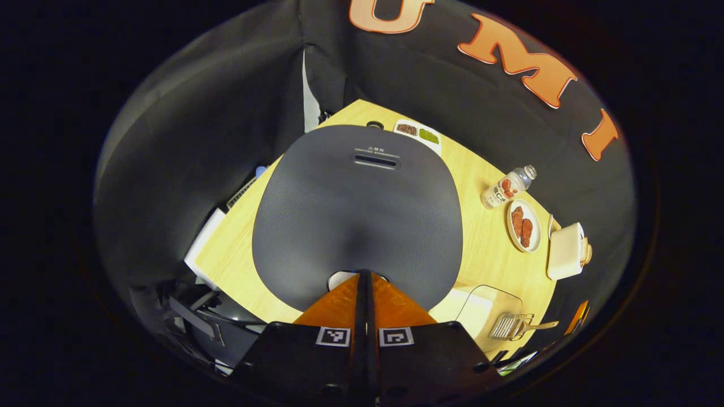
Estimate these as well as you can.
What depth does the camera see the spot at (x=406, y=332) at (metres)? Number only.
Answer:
0.062
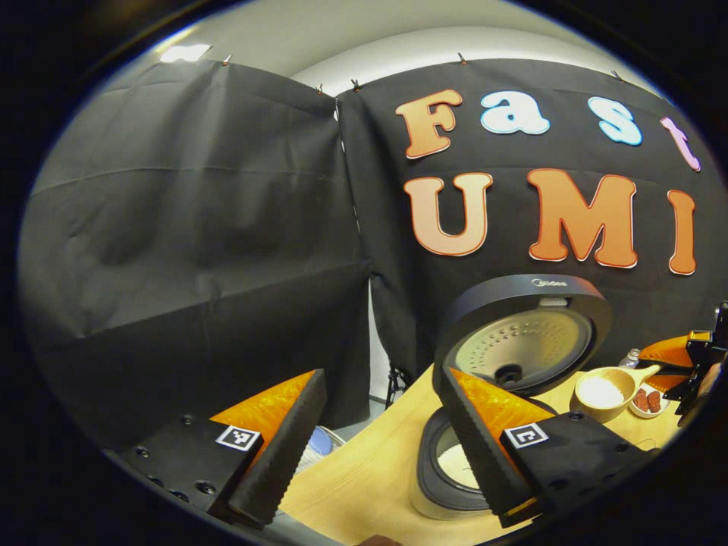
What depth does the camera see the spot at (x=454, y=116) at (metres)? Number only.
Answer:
0.688
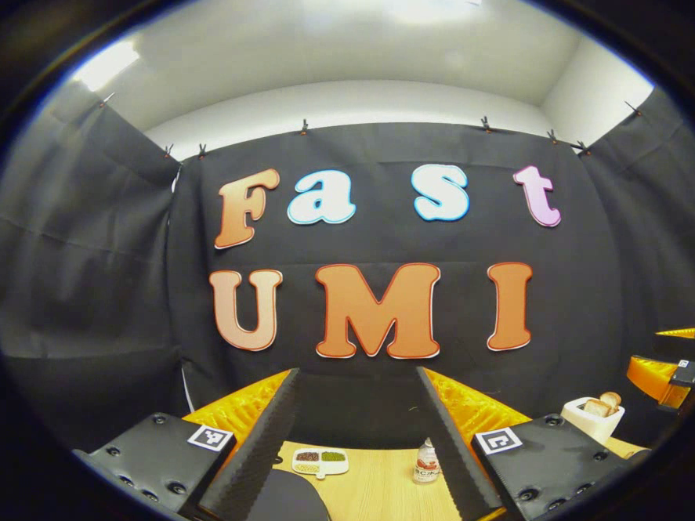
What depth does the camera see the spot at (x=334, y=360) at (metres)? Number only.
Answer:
0.712
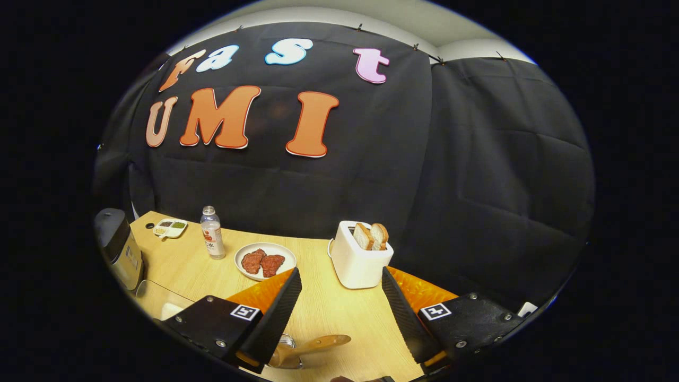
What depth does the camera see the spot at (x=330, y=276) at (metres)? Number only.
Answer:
0.478
